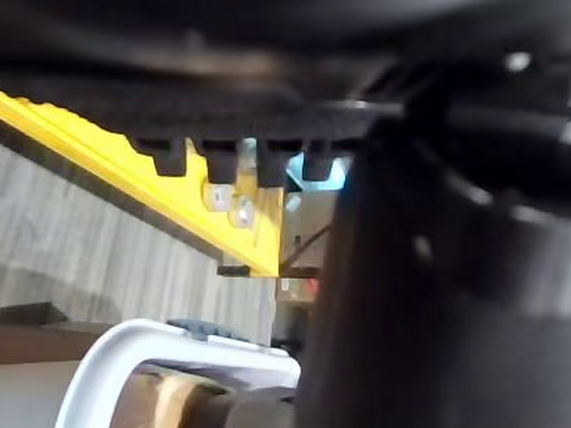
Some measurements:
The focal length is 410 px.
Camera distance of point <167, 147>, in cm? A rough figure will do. 10 centimetres.
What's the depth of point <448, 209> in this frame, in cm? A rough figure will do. 5 centimetres.
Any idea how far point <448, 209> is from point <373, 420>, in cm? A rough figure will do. 3 centimetres.
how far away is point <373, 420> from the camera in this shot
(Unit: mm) 57 millimetres.
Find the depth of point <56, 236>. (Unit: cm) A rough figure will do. 85 centimetres.
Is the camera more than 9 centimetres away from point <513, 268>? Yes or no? No.
